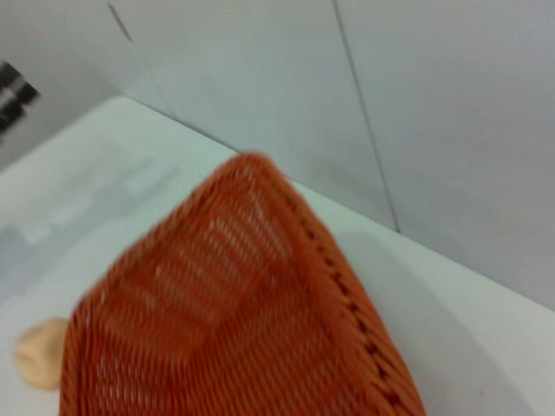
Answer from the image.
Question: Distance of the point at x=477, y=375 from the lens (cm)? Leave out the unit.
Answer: 35.8

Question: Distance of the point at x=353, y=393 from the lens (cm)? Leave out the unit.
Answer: 36.1

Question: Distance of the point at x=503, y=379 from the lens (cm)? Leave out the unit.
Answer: 35.2

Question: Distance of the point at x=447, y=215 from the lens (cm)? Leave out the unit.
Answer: 38.7

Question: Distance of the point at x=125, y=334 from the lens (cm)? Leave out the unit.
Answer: 41.6

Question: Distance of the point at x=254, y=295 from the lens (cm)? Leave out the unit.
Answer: 45.4

